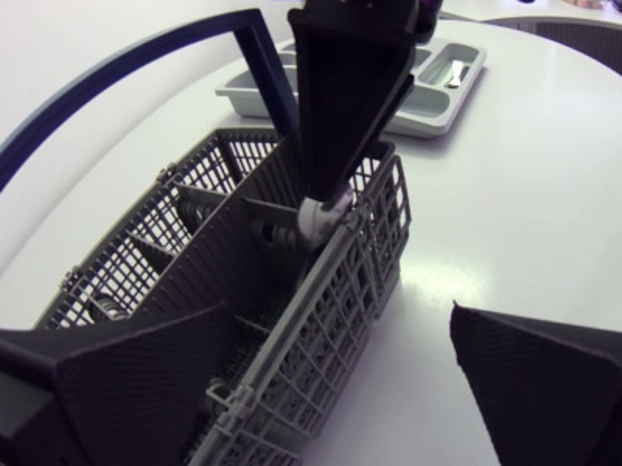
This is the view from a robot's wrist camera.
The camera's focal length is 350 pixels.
1. Checking: how far is pixel 512,252 from my camera right now?
About 25.7 centimeters
2. distance from camera to the basket at 369,267?
About 19.2 centimeters
3. camera-to-pixel 593,47 minus camera-to-pixel 412,427?
About 118.7 centimeters
4. Checking: how far is pixel 207,233 from my camera right now?
About 19.2 centimeters
5. What's the distance to pixel 153,89 from the camera position?
About 70.7 centimeters
